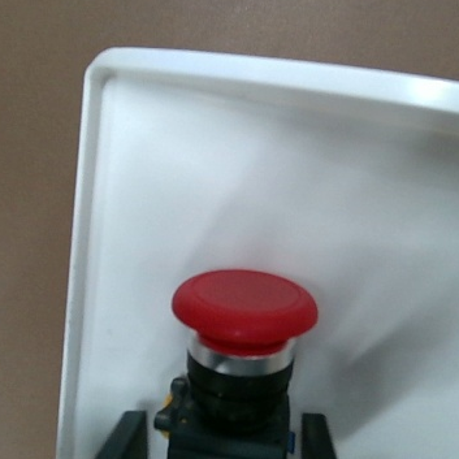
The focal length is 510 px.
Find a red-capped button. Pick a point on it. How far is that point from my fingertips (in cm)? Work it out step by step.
Where the fingertips would meet: at (226, 441), depth ≈ 16.4 cm
Red-capped button: at (243, 311), depth ≈ 13.0 cm
Forward = object depth − fingertip depth = 13.0 − 16.4 = -3.4 cm
Right of the fingertips ≈ 0.7 cm
Down from the fingertips ≈ -4.6 cm
Distance = √(forward² + right² + down²) = √((-3.4)² + 0.7² + (-4.6)²) = 5.8 cm
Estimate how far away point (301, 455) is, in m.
0.158
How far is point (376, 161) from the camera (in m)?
0.141
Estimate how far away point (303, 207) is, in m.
0.149
